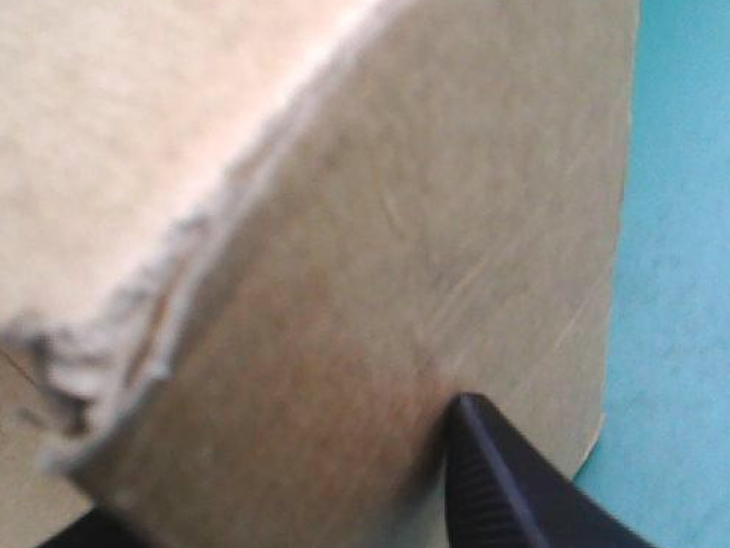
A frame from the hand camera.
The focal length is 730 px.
Which one is deeper in the image, the surface at x=530, y=290 or the surface at x=200, y=155? Answer in a sentence.
Out of the surface at x=200, y=155 and the surface at x=530, y=290, the one further from the camera is the surface at x=530, y=290.
Which one is deeper in the image, the surface at x=340, y=86 or the surface at x=573, y=186? Answer in a sentence.
Out of the surface at x=573, y=186 and the surface at x=340, y=86, the one further from the camera is the surface at x=573, y=186.
Could you estimate how far the surface at x=228, y=28 is from the camera in cm? Roughly is fine. Answer in a sentence.
In camera coordinates, the surface at x=228, y=28 has a depth of 7 centimeters.
